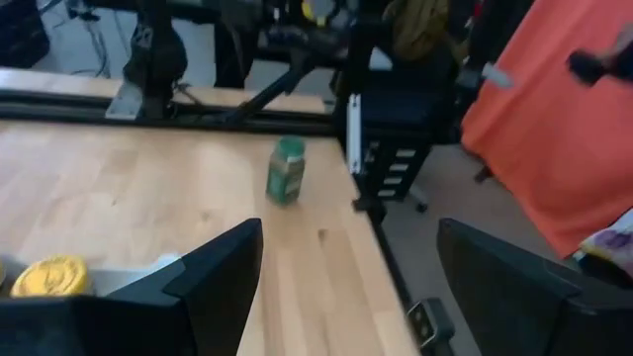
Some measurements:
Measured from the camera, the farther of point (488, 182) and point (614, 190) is point (488, 182).
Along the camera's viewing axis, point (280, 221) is fifty centimetres out.
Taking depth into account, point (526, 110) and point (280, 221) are two hundred seven centimetres apart.
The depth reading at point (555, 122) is one hundred eighty-three centimetres.
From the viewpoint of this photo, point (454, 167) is two hundred twenty-four centimetres away.
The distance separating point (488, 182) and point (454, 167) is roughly twenty-four centimetres.
